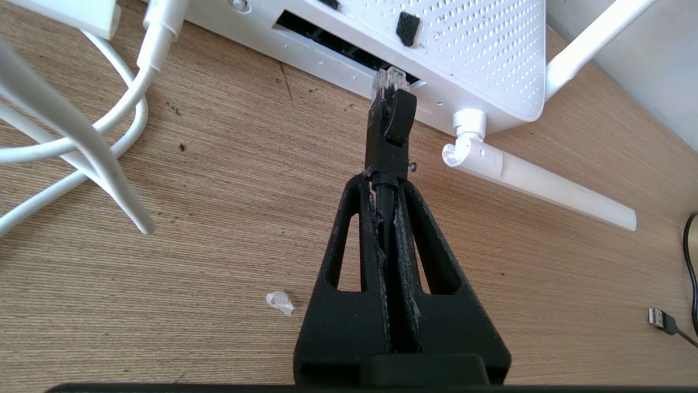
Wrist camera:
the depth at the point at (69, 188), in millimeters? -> Around 94mm
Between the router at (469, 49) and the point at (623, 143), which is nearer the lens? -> The router at (469, 49)
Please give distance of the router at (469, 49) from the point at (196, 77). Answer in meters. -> Around 0.101m
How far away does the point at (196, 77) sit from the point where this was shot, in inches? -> Around 4.6in
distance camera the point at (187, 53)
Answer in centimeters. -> Around 11.6cm
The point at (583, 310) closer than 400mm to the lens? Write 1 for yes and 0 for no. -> 1
